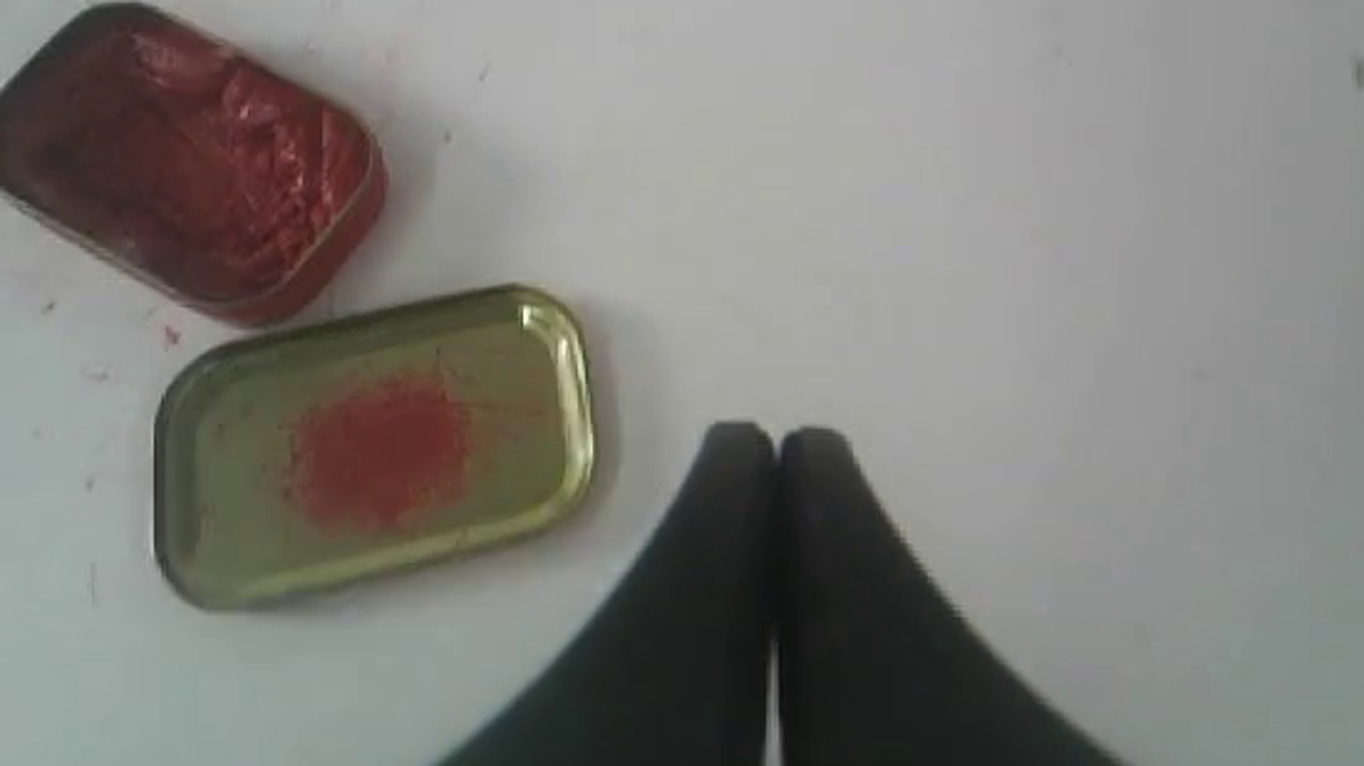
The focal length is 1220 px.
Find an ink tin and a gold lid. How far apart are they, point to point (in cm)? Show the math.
Ink tin: at (189, 159), depth: about 42.9 cm
Gold lid: at (373, 444), depth: about 39.2 cm
Difference across the image: about 12.0 cm
Depth difference = 42.9 - 39.2 = 3.7 cm
Distance = sqrt(difference across the image^2 + depth difference^2) = sqrt(12.0^2 + 3.7^2) = 12.6 cm
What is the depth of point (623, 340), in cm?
41.1
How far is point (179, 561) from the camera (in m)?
0.375
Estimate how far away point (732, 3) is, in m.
0.471
